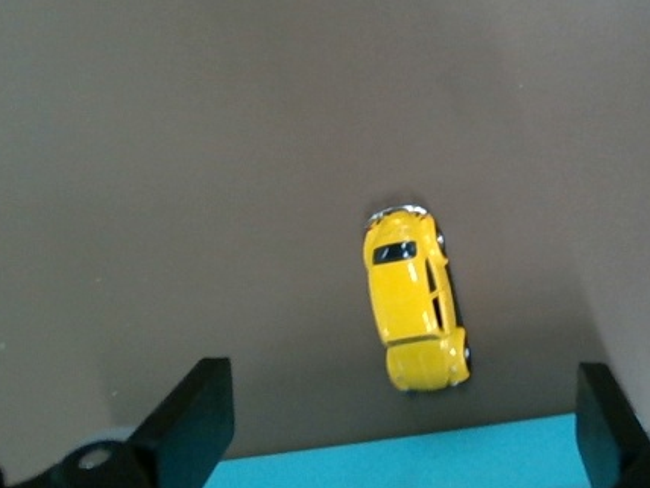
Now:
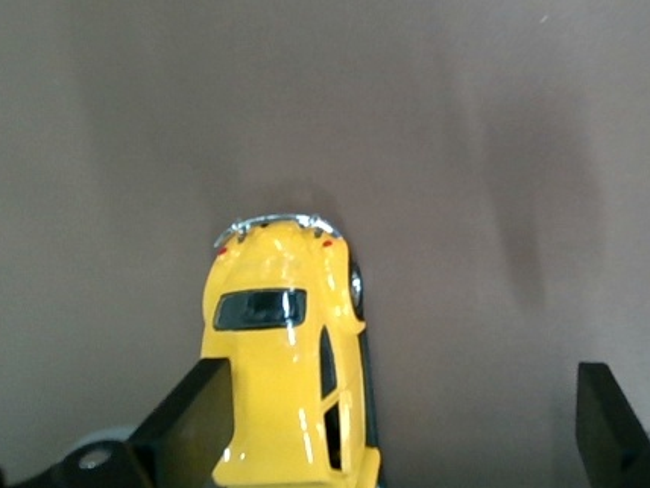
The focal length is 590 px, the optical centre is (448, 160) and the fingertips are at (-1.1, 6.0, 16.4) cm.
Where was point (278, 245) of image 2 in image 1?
[398, 222]
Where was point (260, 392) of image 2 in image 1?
[398, 294]
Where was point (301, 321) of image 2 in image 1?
[414, 257]
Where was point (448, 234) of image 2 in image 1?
[485, 208]
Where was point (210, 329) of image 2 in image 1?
[371, 265]
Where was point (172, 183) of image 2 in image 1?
[337, 197]
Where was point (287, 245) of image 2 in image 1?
[403, 221]
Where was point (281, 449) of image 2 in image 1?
[412, 322]
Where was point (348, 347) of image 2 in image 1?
[440, 269]
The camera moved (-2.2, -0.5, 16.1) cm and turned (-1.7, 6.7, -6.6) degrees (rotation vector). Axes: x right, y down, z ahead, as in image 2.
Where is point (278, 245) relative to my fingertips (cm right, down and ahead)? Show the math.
Match in image 1: (398, 222)
Lens distortion: small
Corrected for the turn = (398, 222) rotated by (1.7, -6.7, 6.6) degrees = (322, 195)
Disparity in y = 195 - 245 = -50 px
Pixels from centre = 195 - 160 = 35 px
Depth = (focal length * move down - pixels from centre * move ahead) / disparity = (590 * (-0.5) - 35 * 16.1) / (-50) = (-295 - 563.5) / (-50) = -858.5 / (-50) = 17.2 cm
Right of the camera = (x - centre x) * depth / focal length = (278 - 448) * 17.2 / 590 = -5.0 cm
Down from the camera = (y - centre y) * depth / focal length = (245 - 160) * 17.2 / 590 = 2.5 cm
From the fingertips = (right, down, depth) - fingertips = (-5.0, 2.5, 17.2) - (-1.1, 6.0, 16.4) = (-3.9, -3.5, 0.8) cm
If I closed now, would that point be between the fingertips? no
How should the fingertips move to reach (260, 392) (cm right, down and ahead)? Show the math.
Match in image 1: (398, 294)
Lens distortion: small
Corrected for the turn = (398, 294) rotated by (1.7, -6.7, 6.6) degrees = (314, 267)
Disparity in y = 267 - 392 = -125 px
Pixels from centre = 267 - 160 = 107 px
Depth = (focal length * move down - pixels from centre * move ahead) / disparity = (590 * (-0.5) - 107 * 16.1) / (-125) = (-295 - 1722.7) / (-125) = -2017.7 / (-125) = 16.1 cm
Right of the camera = (x - centre x) * depth / focal length = (260 - 448) * 16.1 / 590 = -5.1 cm
Down from the camera = (y - centre y) * depth / focal length = (392 - 160) * 16.1 / 590 = 6.3 cm
From the fingertips = (right, down, depth) - fingertips = (-5.1, 6.3, 16.1) - (-1.1, 6.0, 16.4) = (-4.0, 0.3, -0.3) cm
If I closed now, would that point be between the fingertips? maybe
